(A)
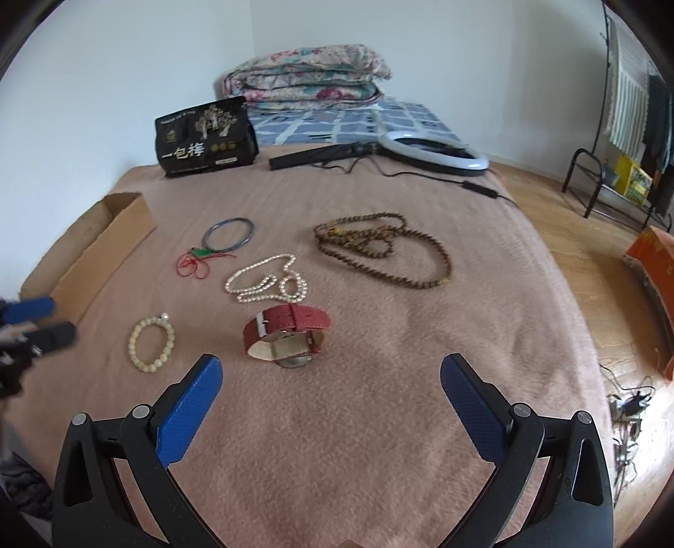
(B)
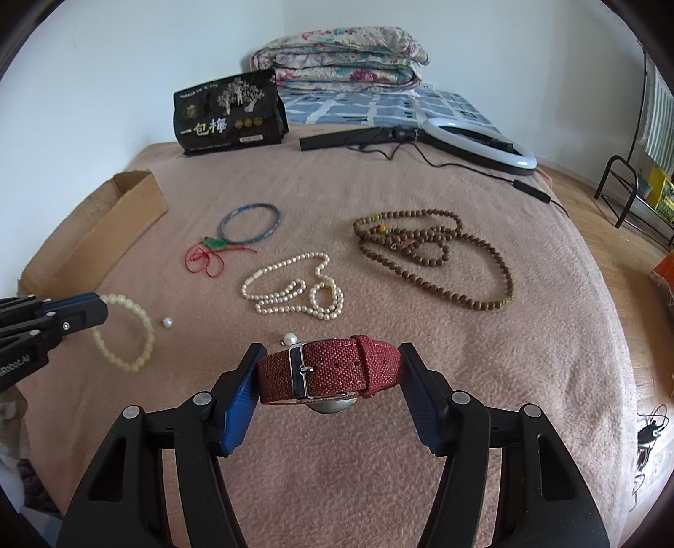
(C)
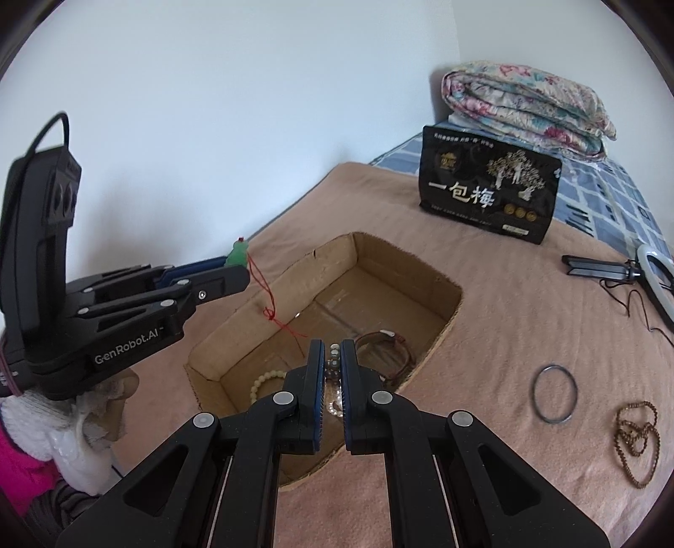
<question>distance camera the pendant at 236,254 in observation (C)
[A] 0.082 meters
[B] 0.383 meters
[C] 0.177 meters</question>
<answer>[C] 0.177 meters</answer>
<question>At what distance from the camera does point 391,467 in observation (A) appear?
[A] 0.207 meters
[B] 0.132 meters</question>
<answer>[B] 0.132 meters</answer>
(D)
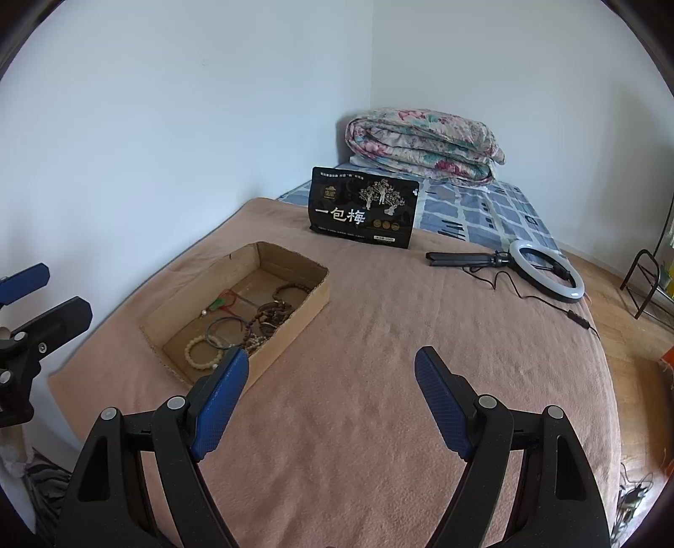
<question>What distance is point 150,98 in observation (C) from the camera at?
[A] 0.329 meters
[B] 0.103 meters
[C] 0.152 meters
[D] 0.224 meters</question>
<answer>[D] 0.224 meters</answer>
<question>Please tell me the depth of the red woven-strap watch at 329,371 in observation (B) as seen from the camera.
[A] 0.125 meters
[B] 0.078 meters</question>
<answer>[B] 0.078 meters</answer>
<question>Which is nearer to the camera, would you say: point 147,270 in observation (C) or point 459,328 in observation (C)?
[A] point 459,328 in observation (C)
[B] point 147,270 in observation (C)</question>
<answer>[B] point 147,270 in observation (C)</answer>
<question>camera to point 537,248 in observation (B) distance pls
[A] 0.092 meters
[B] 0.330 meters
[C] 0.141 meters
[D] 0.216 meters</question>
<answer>[D] 0.216 meters</answer>
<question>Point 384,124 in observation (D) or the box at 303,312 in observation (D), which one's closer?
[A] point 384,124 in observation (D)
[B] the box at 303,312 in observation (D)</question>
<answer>[B] the box at 303,312 in observation (D)</answer>
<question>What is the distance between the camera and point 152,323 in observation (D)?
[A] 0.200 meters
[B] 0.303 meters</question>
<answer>[B] 0.303 meters</answer>
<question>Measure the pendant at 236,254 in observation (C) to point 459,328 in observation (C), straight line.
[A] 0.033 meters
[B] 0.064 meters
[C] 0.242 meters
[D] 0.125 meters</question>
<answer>[C] 0.242 meters</answer>
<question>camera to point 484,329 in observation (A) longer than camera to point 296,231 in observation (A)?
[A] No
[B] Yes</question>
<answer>[A] No</answer>
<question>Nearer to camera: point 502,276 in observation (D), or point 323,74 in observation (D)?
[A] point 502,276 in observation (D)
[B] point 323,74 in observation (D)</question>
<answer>[A] point 502,276 in observation (D)</answer>
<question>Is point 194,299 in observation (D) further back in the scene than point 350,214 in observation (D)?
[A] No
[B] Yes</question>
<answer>[A] No</answer>
